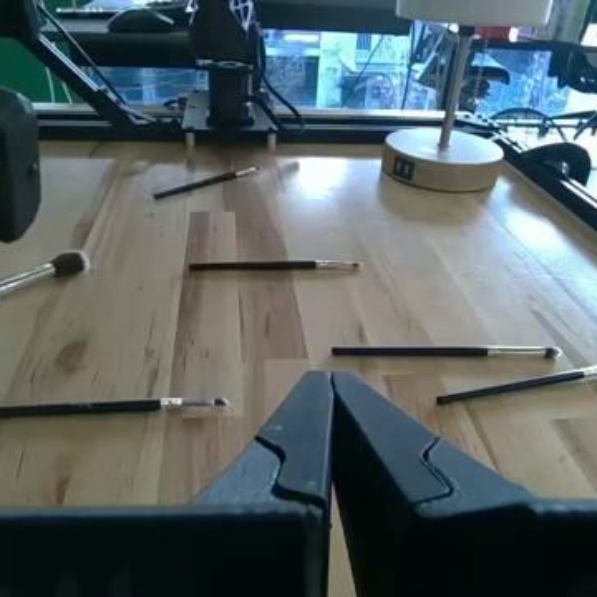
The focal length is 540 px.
Question: To centre the dark-bristled brush @ (70,262), which direction would be counterproductive to pan, right or left?
a) right b) left
Answer: a

Question: If this photo were placed immediately to the left of another photo, would the dark-bristled brush @ (70,262) be closer to the join than to this photo's outer edge?
a) no b) yes
Answer: a

Question: If you push the thin brush @ (15,412) sideways from its right side, as seen from the camera, does it move toward the gripper or away from the gripper?
a) away from the gripper b) toward the gripper
Answer: a

